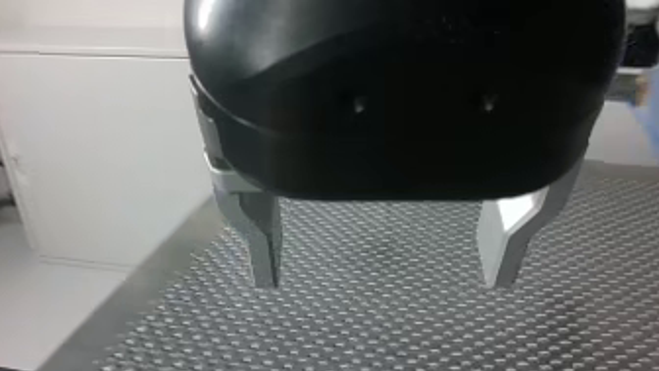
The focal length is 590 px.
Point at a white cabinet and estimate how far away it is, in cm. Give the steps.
Position in the image: (99, 148)
Edge pixels: (72, 28), (117, 265)
Apparent size = sqrt((117 - 72)^2 + (265 - 28)^2) = 241 px
Physical size: about 73.8 cm
Distance = focal length * physical size / apparent size = 590 * 73.8 / 241 = 180.7 cm
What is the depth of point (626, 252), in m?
0.720
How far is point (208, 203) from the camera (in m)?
0.844
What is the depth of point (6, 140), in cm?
183.0
